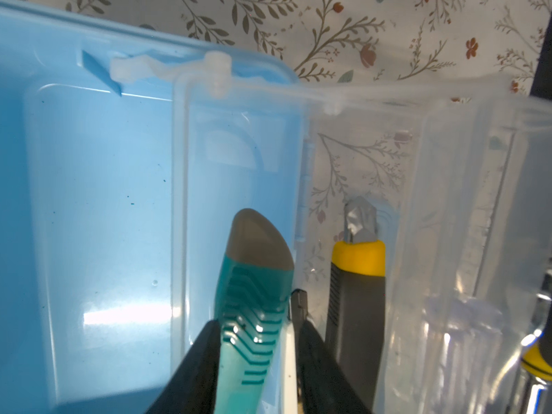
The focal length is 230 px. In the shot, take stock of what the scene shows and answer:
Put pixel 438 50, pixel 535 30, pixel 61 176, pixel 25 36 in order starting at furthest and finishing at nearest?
pixel 535 30, pixel 438 50, pixel 61 176, pixel 25 36

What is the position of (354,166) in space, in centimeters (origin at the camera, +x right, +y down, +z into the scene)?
(6.9, -3.4, 21.2)

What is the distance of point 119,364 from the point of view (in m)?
0.171

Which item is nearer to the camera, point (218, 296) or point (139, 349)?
point (218, 296)

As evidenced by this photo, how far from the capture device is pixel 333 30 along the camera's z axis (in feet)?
0.598

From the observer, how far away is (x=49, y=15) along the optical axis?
0.239ft

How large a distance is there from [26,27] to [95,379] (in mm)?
208

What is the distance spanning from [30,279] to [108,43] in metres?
0.143

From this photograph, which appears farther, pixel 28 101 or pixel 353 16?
pixel 353 16

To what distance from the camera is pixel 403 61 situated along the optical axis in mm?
209

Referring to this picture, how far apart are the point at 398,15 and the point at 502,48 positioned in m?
0.129

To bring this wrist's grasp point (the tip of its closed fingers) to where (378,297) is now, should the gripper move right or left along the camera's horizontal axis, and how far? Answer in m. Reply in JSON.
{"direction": "right", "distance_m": 0.061}

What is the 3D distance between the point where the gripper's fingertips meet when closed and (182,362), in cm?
3.3

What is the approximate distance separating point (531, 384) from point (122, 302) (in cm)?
25.3

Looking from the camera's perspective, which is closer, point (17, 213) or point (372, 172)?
point (17, 213)

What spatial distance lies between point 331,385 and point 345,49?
0.210 meters

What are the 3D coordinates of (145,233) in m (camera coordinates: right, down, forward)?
(-0.093, 0.017, 0.160)

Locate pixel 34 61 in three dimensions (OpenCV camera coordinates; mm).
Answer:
(-114, -64, 100)

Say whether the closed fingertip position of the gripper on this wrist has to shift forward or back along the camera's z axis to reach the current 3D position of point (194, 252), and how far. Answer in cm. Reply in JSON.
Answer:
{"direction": "forward", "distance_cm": 8.0}

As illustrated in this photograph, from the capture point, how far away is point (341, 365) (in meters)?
0.128

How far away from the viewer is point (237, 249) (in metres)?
0.095

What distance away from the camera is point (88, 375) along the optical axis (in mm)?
164

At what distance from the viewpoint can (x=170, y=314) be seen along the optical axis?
0.177 metres

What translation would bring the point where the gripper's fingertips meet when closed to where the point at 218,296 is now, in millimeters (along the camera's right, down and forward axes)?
(-17, -13, 2)

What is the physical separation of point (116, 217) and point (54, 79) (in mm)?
82

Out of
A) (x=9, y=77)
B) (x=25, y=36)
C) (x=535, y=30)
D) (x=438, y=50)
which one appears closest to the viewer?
(x=25, y=36)

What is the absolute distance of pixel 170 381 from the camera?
0.063m
